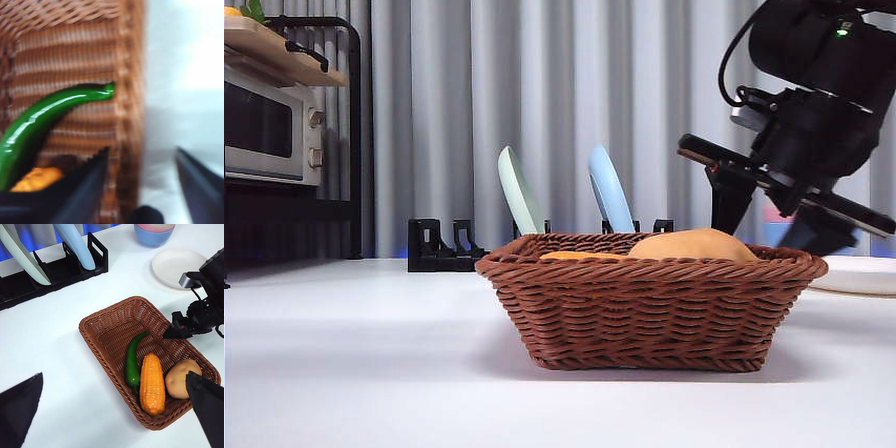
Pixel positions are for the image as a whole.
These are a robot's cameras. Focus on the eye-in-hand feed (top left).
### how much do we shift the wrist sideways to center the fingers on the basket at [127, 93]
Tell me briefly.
That's 0.010 meters to the left.

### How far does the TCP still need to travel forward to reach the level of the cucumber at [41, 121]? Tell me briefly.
It's 0.052 meters.

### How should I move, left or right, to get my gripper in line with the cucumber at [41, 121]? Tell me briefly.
I'm going with left.

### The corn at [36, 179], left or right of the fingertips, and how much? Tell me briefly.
Something like 0.081 meters to the left.

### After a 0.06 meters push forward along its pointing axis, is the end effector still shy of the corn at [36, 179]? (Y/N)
N

